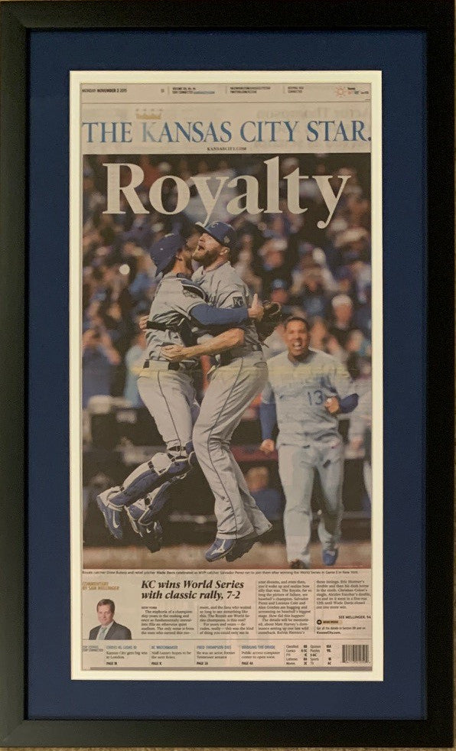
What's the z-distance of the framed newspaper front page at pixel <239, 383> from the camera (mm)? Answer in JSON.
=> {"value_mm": 820}
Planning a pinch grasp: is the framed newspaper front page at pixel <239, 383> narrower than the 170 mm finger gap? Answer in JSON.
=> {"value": false}
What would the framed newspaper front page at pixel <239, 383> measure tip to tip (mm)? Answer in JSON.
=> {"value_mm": 575}
